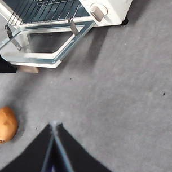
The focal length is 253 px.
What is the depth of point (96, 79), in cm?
53.6
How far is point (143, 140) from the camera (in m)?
0.412
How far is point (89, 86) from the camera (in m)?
0.539
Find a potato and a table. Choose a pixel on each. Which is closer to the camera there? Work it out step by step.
Potato: at (3, 125), depth ≈ 56.3 cm
Table: at (142, 103), depth ≈ 44.6 cm
Compare the depths: 44.6 < 56.3
Closer to the camera: table
